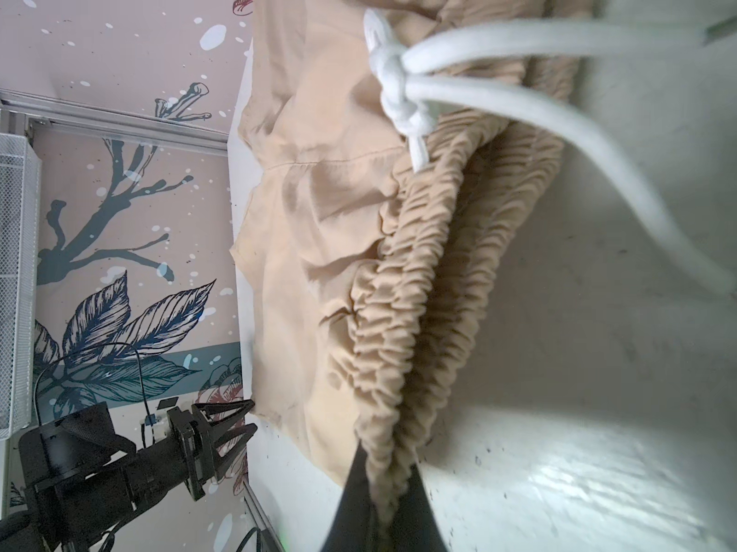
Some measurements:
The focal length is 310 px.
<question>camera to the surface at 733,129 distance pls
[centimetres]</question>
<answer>about 6.8 centimeters</answer>
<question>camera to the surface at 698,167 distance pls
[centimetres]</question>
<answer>about 7.3 centimeters</answer>
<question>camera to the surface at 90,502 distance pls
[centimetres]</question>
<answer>about 34.0 centimeters</answer>
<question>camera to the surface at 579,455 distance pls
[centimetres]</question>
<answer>about 10.1 centimeters</answer>
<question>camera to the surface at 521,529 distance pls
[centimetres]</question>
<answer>about 12.1 centimeters</answer>
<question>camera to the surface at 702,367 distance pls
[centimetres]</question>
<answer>about 7.5 centimeters</answer>
